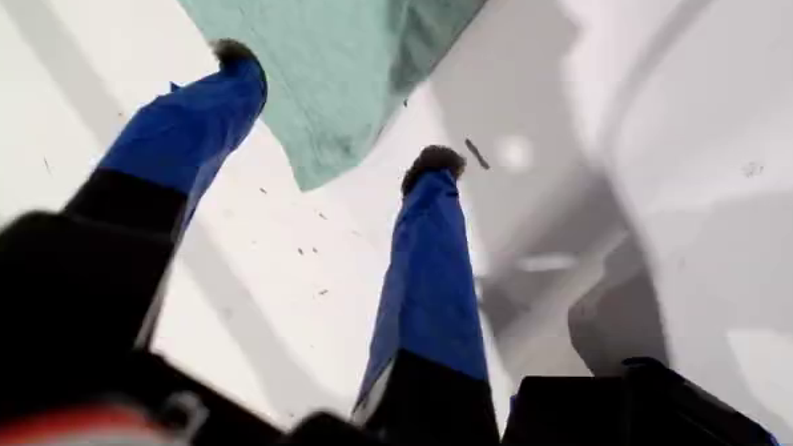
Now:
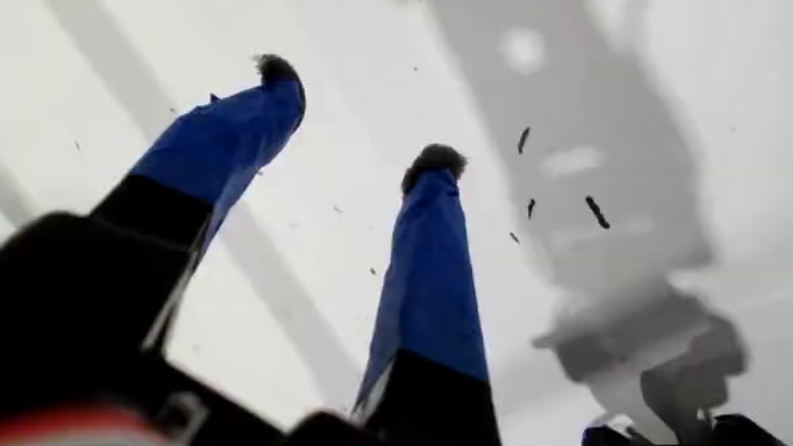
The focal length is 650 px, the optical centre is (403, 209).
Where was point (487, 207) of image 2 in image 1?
[392, 166]
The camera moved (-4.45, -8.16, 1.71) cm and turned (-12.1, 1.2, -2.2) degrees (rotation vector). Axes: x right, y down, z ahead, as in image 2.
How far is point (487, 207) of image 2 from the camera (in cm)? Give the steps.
Same point in image 1: (392, 166)
Lens distortion: small
With the camera's turn undone = (392, 166) rotated by (12.1, -1.2, 2.2) degrees = (382, 23)
Shift in y = 23 − 207 = -184 px
Pixels from centre = 23 − 209 = -186 px
Depth = (focal length × move down − pixels from centre × move ahead) / shift = (650 × (-8.16) − (-186) × 1.71) / (-184) = (-5304 − (-318.06)) / (-184) = -4985.94 / (-184) = 27.1 cm
